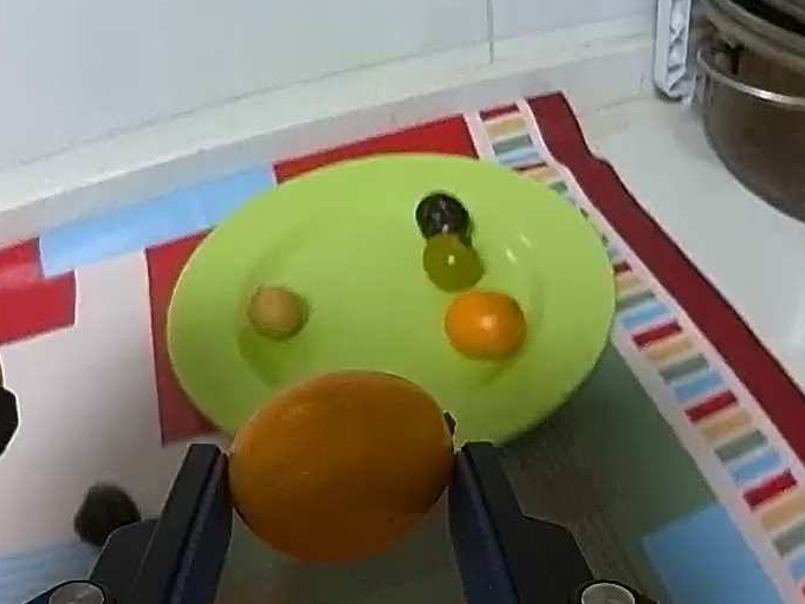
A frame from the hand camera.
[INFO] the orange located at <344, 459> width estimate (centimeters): 3.5
